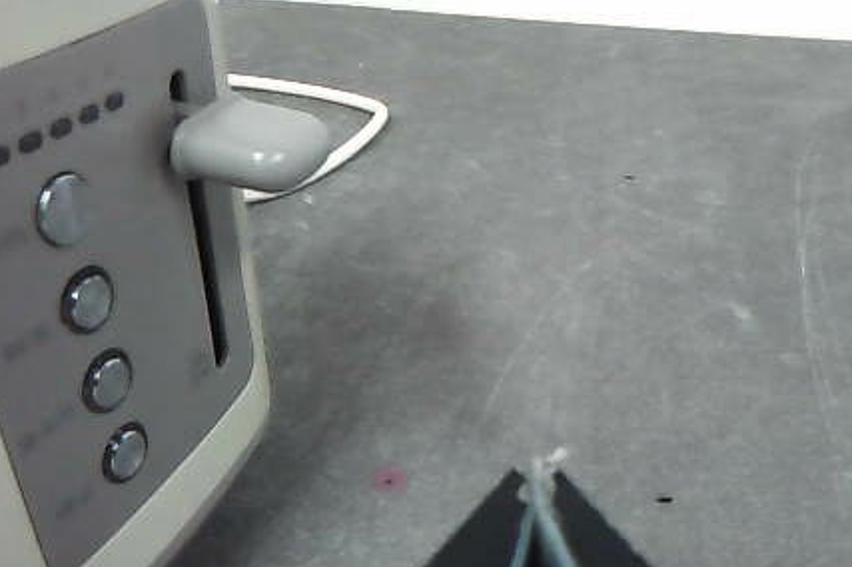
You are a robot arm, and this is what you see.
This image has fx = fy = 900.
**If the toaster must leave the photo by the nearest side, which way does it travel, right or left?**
left

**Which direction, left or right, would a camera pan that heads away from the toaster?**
right

